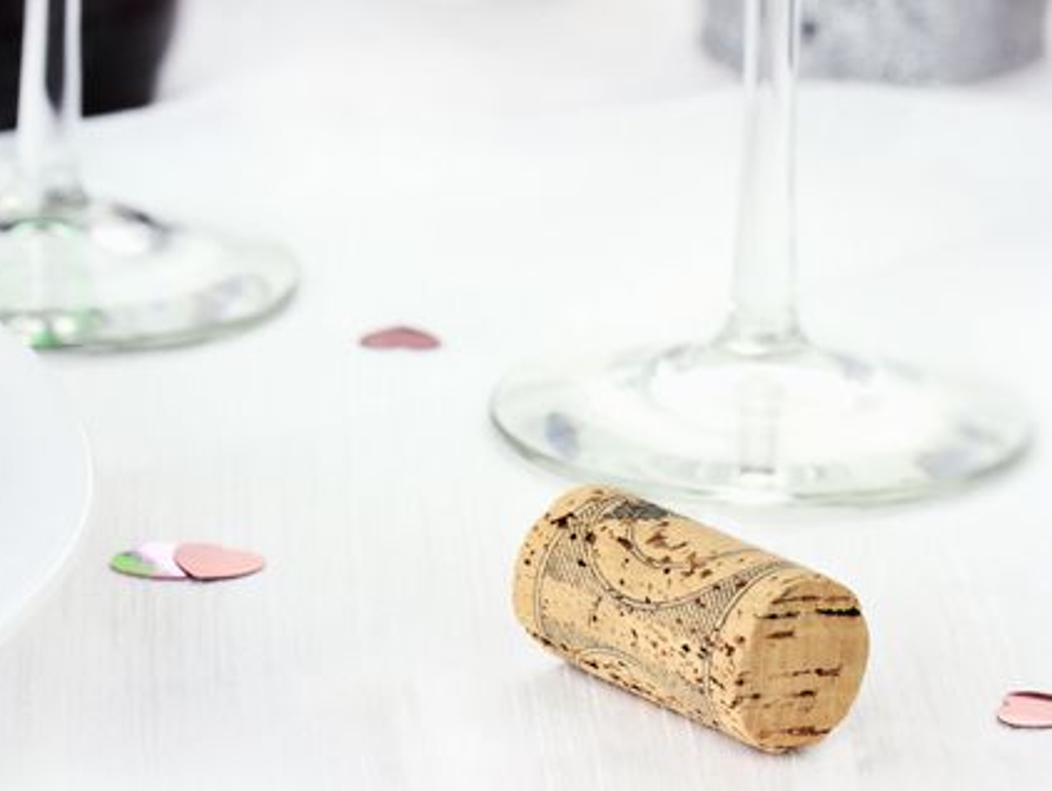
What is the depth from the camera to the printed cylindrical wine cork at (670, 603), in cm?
51.6
